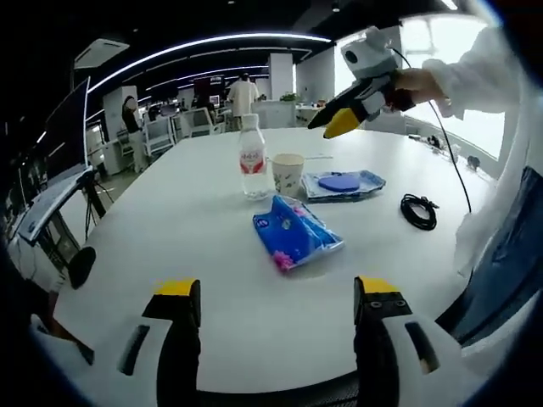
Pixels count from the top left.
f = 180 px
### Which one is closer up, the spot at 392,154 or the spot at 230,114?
The spot at 392,154.

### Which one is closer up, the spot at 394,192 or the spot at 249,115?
The spot at 249,115.

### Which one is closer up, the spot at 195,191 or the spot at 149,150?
The spot at 195,191.

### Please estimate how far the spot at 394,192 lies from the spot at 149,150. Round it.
319 cm.

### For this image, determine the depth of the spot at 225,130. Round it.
283 cm.

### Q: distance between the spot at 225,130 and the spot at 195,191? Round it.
278 cm.

